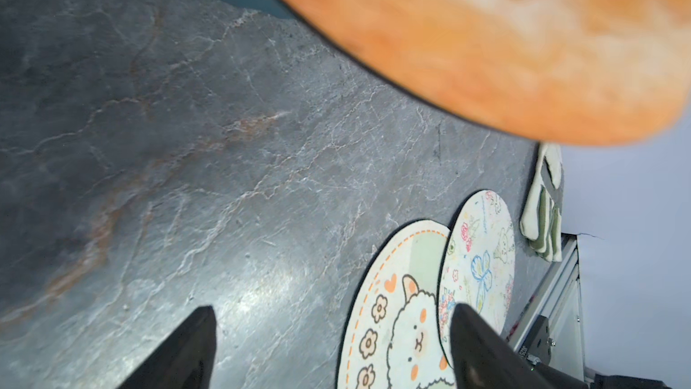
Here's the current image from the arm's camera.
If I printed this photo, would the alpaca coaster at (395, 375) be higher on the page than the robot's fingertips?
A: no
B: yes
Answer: A: no
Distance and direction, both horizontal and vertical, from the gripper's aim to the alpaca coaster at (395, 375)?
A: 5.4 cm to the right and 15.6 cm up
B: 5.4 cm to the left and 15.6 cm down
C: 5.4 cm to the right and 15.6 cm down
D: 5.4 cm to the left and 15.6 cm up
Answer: C: 5.4 cm to the right and 15.6 cm down
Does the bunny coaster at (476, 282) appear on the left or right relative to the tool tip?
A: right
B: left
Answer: A: right
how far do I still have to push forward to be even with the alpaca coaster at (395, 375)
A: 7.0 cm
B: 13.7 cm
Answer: A: 7.0 cm
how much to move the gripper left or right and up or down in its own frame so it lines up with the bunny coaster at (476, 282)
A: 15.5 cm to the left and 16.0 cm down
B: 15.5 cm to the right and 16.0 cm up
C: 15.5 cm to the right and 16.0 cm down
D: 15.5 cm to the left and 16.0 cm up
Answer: C: 15.5 cm to the right and 16.0 cm down
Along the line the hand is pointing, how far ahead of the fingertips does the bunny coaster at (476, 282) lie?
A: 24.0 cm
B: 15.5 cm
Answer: B: 15.5 cm
